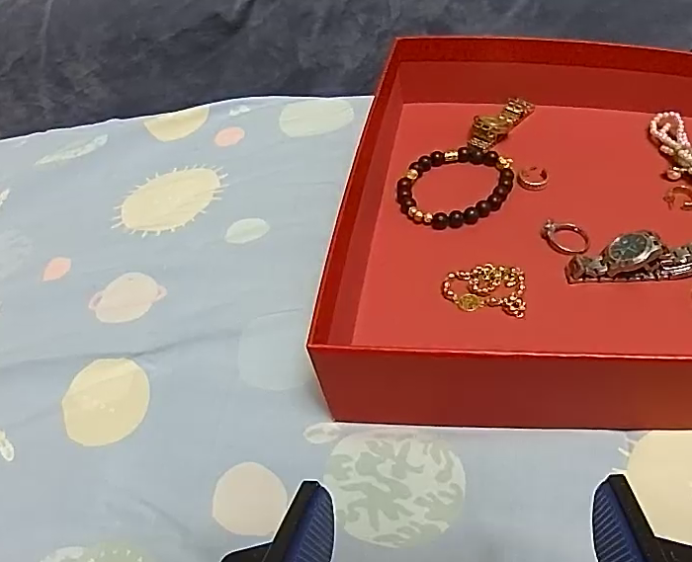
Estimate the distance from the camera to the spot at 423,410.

About 0.221m.

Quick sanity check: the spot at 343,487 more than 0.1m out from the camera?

Yep

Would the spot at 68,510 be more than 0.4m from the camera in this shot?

Nope

